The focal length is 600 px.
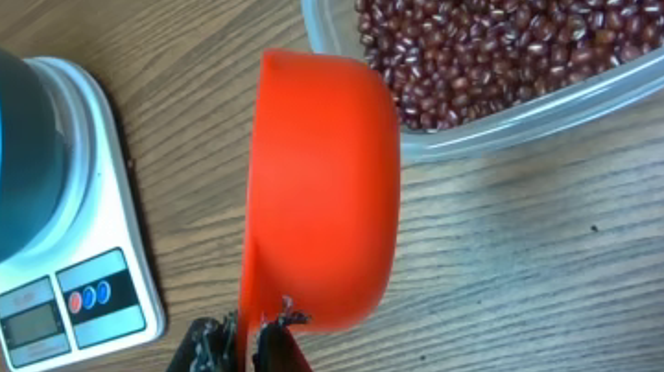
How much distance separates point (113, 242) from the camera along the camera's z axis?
37.8 centimetres

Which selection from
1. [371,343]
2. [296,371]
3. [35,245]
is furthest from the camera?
[35,245]

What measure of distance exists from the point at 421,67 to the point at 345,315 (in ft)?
0.60

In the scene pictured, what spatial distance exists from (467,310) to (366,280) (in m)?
0.22

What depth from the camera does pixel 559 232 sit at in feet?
0.95

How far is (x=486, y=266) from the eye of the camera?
30.3 centimetres

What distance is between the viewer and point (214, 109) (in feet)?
1.22

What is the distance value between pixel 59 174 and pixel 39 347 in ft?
0.46

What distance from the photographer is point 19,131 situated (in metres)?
0.32

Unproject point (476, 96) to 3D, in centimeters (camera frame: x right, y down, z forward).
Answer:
(6.0, -3.8, 25.7)

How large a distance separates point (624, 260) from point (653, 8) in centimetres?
10.8

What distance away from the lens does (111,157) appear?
15.01 inches

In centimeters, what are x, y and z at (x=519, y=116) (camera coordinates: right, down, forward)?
(6.8, -2.6, 22.9)

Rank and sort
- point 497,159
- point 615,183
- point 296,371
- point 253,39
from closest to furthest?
point 296,371, point 615,183, point 497,159, point 253,39

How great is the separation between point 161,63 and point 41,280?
0.577 ft

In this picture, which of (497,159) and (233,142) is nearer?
(497,159)

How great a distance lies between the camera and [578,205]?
286 millimetres

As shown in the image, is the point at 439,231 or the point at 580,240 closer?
the point at 580,240

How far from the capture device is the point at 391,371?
12.70 inches

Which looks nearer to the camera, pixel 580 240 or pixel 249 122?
pixel 580 240

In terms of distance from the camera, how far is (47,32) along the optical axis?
443 mm

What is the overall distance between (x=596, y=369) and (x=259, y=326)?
23.5cm

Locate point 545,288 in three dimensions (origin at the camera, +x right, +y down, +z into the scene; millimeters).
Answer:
(96, 46, 292)
